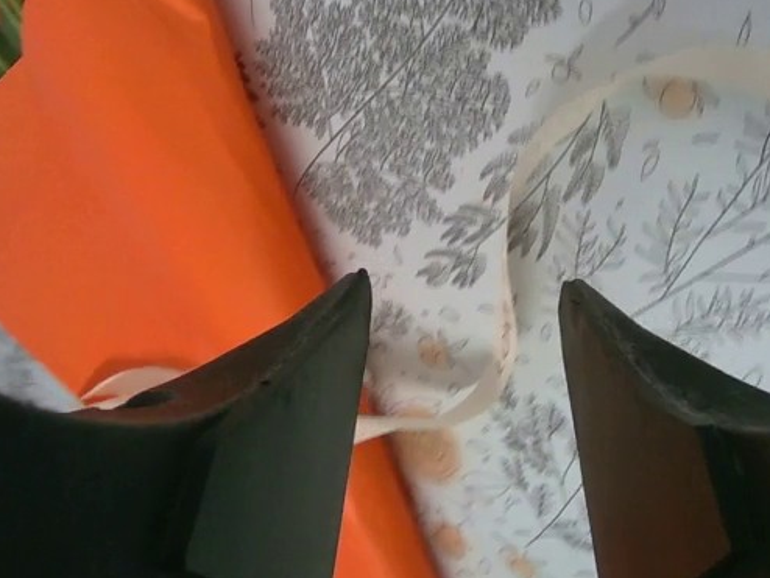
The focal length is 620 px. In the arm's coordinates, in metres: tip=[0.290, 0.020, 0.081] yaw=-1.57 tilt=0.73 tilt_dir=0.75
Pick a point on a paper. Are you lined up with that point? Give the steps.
Paper: pixel (127, 184)
Spot straight below the gripper: (573, 206)
Gap right in the picture ≈ -0.176 m
Gap up in the picture ≈ -0.008 m (as if seen from straight overhead; perspective puts the point's pixel above the landing spot)
Picture right, in the arm's axes = (cos(yaw), sin(yaw)) = (cos(-1.57), sin(-1.57)) = (0.001, -1.000)
Picture up, in the arm's axes = (-sin(yaw), cos(yaw)) = (1.000, 0.001)
Move = gap right * picture right + gap up * picture up = -0.176 * (0.001, -1.000) + (-0.008) * (1.000, 0.001) = (-0.008, 0.176) m
Target = tip + move = (0.290, 0.020) + (-0.008, 0.176) = (0.282, 0.196) m
Distance to move = sqrt((-0.008)^2 + 0.176^2) = 0.176 m
Lined up (within 0.02 m)? 0.176 >= 0.02, so no
